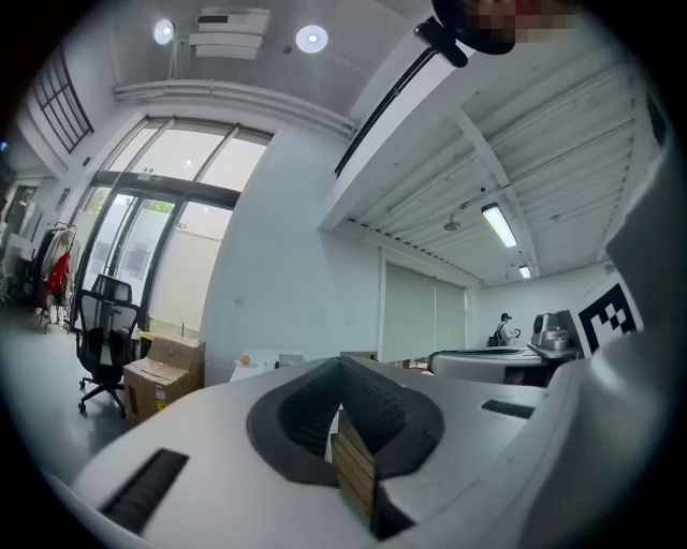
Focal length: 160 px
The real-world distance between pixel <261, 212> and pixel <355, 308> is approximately 1.85 m.
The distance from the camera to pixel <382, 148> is 1.05 m.
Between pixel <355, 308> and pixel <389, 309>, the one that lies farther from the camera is pixel <389, 309>.
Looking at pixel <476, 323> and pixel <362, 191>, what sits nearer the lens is pixel <362, 191>.
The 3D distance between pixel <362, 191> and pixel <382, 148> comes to 0.51 m.
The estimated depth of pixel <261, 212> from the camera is 1.94 m.
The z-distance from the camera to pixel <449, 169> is 1.33 m.
